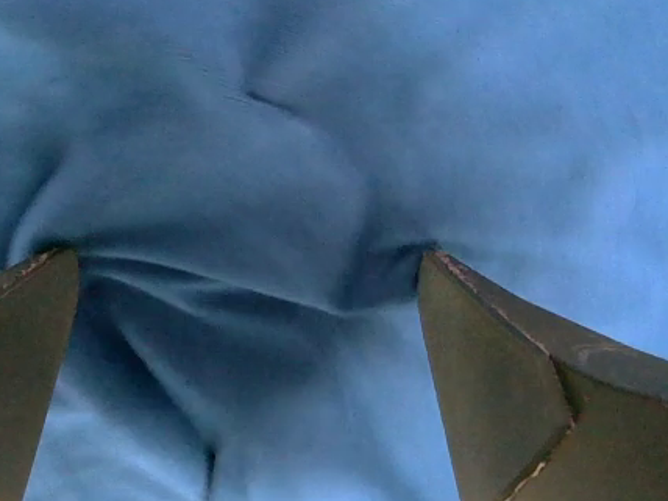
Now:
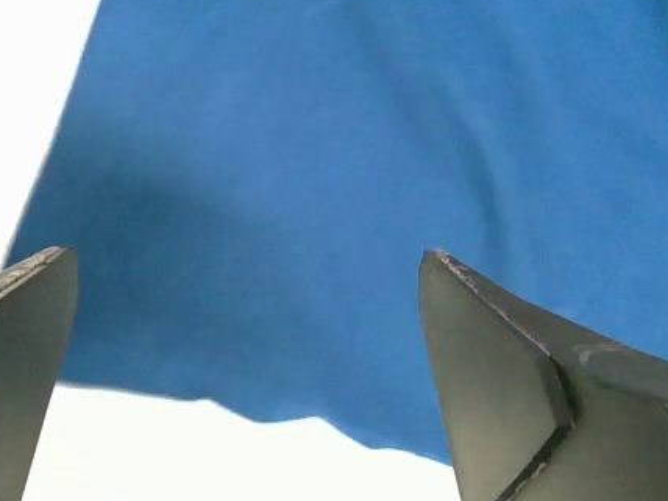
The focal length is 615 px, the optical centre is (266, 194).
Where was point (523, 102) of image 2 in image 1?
out of view
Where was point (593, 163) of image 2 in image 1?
out of view
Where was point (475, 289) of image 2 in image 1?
on the gripper
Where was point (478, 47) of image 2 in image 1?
out of view
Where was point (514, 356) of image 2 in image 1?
on the gripper
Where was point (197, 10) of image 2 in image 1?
out of view
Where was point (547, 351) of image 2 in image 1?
on the gripper
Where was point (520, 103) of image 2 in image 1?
out of view
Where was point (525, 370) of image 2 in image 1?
on the gripper
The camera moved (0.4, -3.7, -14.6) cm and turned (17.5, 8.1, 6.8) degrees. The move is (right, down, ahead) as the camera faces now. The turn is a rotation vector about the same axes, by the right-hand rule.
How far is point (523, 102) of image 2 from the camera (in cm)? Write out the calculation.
In image 1: out of view, so can't triangulate
Depth ~ 28.7 cm
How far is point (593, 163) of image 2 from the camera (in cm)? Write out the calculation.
In image 1: out of view, so can't triangulate
Depth ~ 30.4 cm
